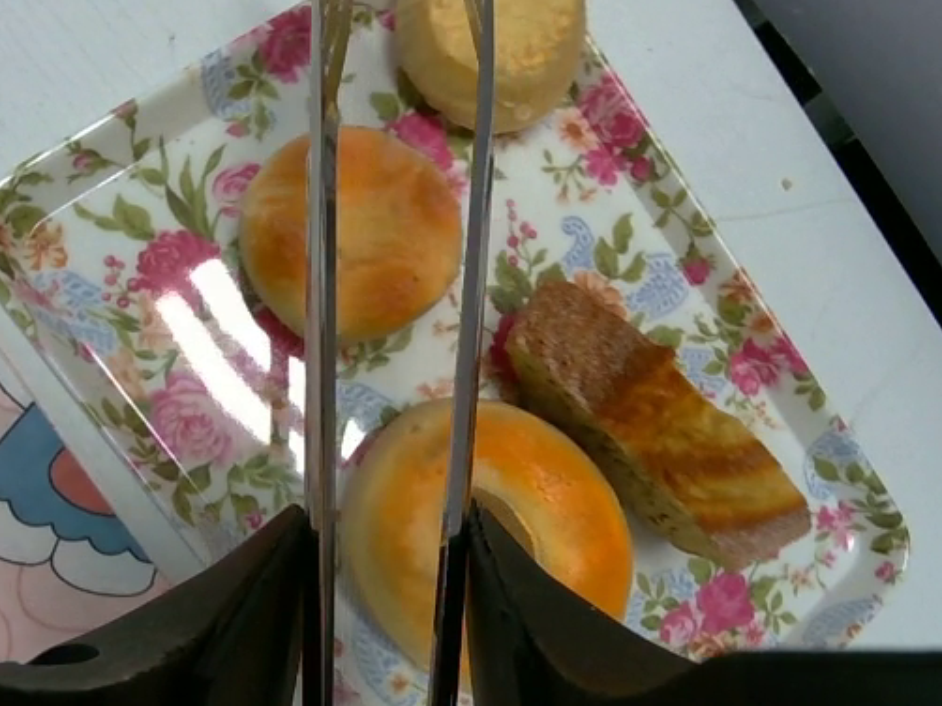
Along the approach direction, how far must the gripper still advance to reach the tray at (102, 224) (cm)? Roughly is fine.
12 centimeters
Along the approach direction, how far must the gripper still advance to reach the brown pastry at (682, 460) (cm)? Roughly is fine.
4 centimeters
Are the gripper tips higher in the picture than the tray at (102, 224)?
no
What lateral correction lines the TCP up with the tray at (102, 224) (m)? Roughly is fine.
left by 0.09 meters
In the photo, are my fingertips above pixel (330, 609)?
yes
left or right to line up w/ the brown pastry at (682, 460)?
right
